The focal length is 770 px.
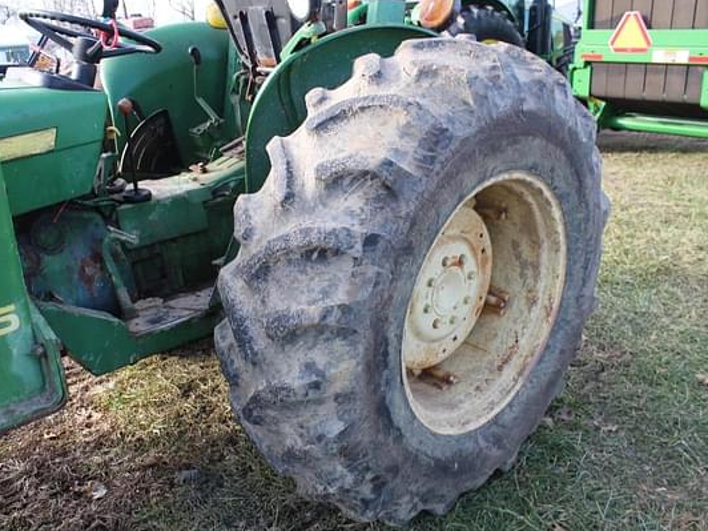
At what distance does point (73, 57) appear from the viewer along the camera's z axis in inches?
94.8

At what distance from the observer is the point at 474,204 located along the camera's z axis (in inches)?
96.3

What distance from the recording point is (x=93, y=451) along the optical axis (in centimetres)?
275

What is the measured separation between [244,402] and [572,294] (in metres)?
1.22

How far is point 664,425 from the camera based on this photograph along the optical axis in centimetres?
283

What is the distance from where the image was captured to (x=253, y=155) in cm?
244

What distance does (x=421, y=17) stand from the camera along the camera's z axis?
4.19 meters

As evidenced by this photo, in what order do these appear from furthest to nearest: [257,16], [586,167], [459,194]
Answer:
[257,16]
[586,167]
[459,194]

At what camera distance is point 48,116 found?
2043 mm

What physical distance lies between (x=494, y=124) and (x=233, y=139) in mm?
1758

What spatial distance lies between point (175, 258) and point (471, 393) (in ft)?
3.71

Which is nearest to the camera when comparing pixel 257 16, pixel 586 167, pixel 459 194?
pixel 459 194

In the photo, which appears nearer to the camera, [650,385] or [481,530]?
[481,530]

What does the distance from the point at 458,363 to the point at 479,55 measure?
1.00 metres

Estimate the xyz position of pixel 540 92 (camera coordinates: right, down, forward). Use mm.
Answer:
(526, -487, 2184)

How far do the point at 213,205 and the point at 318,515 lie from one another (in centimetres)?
114

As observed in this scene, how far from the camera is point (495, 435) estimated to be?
7.75 feet

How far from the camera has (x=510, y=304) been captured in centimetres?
258

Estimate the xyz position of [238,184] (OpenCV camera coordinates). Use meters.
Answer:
(-0.42, -0.30, 2.82)

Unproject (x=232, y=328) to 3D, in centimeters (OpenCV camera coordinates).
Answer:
(-29, 15, 184)

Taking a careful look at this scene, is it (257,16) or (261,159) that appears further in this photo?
(257,16)

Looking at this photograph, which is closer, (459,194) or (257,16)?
(459,194)

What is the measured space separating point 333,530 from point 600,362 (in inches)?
60.8
